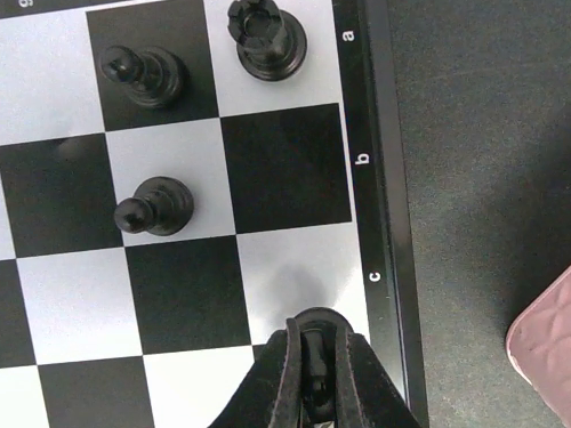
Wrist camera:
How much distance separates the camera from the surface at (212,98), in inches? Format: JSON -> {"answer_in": 4.6}
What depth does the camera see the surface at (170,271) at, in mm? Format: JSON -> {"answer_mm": 126}
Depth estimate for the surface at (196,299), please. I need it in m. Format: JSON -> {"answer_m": 0.126}
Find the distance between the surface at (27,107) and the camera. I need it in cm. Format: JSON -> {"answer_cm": 12.4}
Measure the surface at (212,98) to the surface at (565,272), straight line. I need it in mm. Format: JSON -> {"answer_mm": 114}
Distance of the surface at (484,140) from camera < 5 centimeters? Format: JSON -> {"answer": false}
